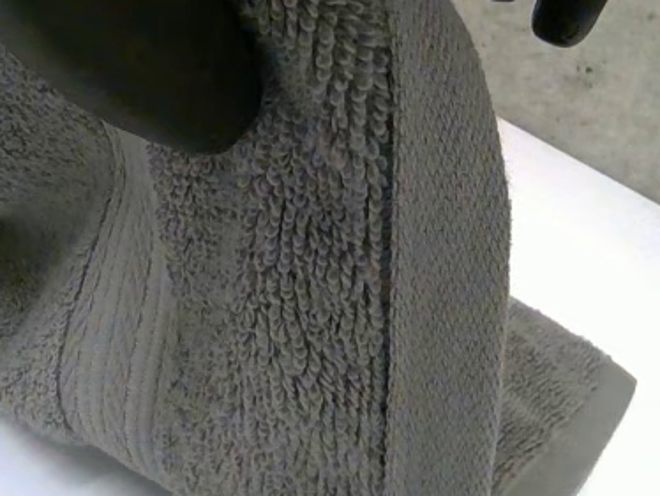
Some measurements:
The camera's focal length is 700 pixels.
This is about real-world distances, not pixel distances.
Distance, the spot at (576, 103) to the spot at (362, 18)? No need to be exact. 605 millimetres
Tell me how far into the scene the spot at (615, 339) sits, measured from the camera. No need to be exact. 445 millimetres
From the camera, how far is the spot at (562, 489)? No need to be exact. 290 millimetres
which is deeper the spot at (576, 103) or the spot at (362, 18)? the spot at (576, 103)
